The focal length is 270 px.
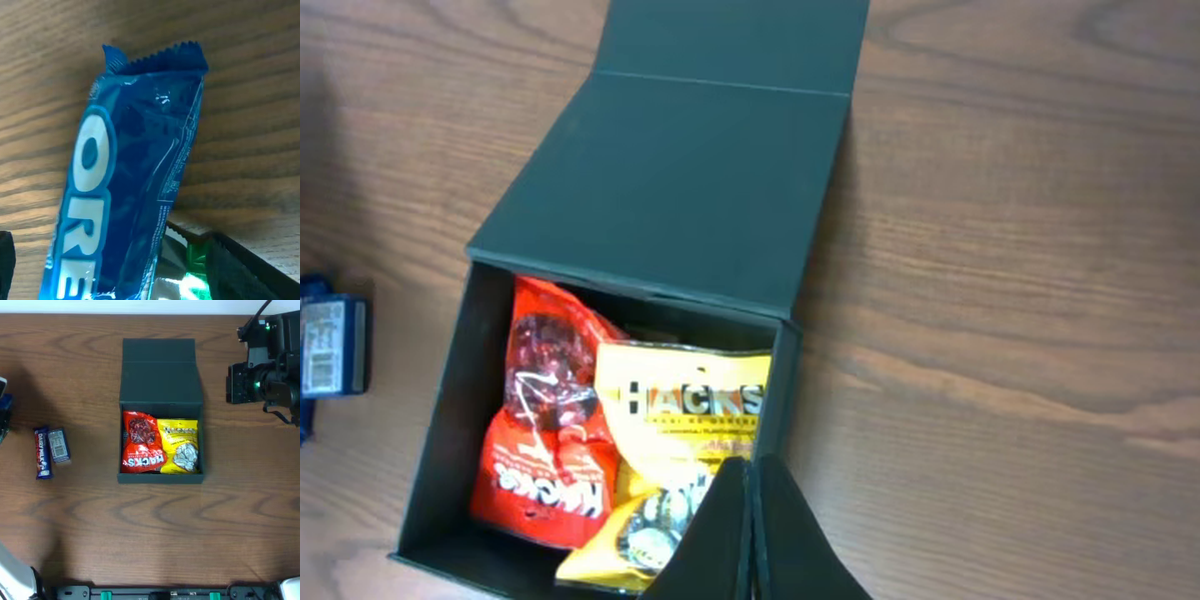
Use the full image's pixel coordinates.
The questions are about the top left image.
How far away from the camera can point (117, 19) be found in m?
0.139

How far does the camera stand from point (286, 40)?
0.129 metres

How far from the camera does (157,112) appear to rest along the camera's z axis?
0.099 meters

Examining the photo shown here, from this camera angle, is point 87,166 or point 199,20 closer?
point 87,166

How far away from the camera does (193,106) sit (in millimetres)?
103

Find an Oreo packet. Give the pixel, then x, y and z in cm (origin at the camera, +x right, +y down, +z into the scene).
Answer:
(130, 166), at (-0.7, 0.6, 9.8)

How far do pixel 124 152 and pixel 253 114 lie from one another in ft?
0.218

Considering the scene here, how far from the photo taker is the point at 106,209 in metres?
0.098

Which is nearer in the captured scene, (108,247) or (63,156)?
(108,247)

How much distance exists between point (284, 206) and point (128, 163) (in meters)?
0.076

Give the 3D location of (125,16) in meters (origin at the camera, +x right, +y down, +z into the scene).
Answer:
(-0.013, -0.068, 0.138)

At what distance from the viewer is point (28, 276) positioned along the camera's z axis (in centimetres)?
14.7

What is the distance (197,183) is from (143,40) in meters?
0.076

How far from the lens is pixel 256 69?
0.428 ft

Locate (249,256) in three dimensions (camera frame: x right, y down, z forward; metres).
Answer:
(0.027, 0.029, 0.078)

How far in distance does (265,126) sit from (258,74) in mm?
23

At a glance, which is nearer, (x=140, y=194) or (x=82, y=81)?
(x=140, y=194)

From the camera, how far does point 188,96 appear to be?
10.0 cm
